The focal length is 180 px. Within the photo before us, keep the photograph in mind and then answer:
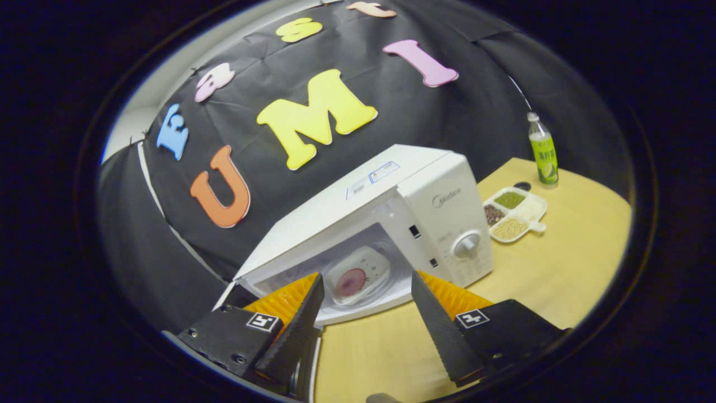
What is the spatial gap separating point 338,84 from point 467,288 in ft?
2.443

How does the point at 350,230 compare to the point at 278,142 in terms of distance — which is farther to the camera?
the point at 278,142

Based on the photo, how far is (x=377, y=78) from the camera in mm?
469

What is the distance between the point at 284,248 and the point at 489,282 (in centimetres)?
35.8

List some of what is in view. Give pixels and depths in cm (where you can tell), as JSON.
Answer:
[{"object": "snack tray", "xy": [513, 213], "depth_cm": 30.0}, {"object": "green bottle", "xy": [542, 150]}]

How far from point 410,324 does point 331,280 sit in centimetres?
21.7

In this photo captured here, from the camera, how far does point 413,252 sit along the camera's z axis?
0.243 metres

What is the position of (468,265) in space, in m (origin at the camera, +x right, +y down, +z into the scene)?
(0.162, 0.101, 0.221)

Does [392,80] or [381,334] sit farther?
[392,80]

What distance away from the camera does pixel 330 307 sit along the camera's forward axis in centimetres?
34.2

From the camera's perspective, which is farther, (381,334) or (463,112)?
(463,112)

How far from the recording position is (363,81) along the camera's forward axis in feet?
1.562

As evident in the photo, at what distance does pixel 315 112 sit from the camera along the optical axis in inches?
20.49

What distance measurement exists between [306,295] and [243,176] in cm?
65.3

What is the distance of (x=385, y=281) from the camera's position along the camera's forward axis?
343mm

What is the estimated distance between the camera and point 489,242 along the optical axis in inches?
8.18

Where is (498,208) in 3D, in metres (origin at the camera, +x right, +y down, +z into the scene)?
(0.339, 0.006, 0.345)

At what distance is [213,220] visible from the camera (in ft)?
2.002
